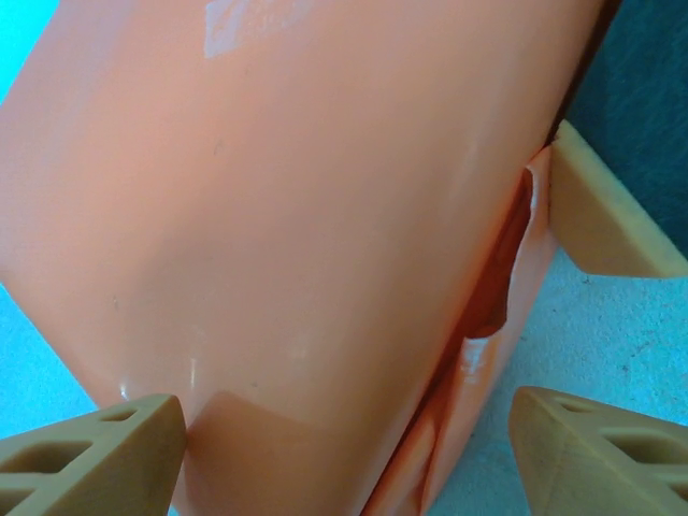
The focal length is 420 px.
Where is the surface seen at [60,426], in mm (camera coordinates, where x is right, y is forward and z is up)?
(-51, 76, -31)

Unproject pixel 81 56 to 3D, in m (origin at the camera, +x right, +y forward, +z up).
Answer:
(-0.091, 0.146, 0.070)

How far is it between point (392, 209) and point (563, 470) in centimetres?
5.5

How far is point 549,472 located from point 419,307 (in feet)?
0.129

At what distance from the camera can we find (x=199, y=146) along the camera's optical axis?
0.354 ft

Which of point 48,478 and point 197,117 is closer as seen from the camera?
point 48,478

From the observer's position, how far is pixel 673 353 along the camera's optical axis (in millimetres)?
111

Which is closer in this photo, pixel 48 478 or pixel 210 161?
pixel 48 478

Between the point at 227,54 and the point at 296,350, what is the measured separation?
79 millimetres

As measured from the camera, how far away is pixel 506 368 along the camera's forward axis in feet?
0.424

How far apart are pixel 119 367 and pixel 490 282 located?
0.307 ft

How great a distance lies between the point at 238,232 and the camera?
96mm

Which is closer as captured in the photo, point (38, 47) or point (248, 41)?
point (248, 41)

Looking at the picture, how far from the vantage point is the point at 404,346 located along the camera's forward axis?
0.260ft

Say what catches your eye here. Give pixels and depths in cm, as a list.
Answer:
- orange paper (301,194): 9.0 cm

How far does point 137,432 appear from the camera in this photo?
76 millimetres

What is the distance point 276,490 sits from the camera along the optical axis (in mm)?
82

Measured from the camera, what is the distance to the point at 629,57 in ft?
0.220
